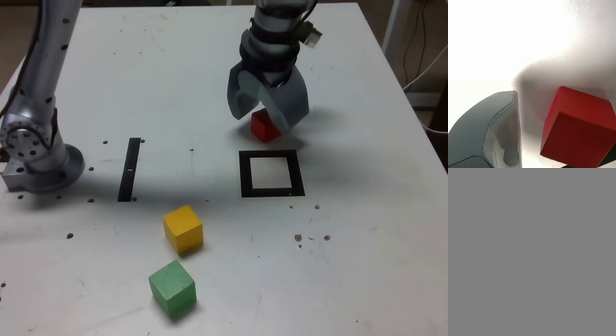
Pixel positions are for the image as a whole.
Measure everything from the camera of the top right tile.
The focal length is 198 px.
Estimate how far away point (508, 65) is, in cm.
15.3
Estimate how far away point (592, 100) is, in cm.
14.4
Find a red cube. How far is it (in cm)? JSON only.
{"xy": [579, 128], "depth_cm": 12.3}
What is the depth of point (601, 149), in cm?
12.7
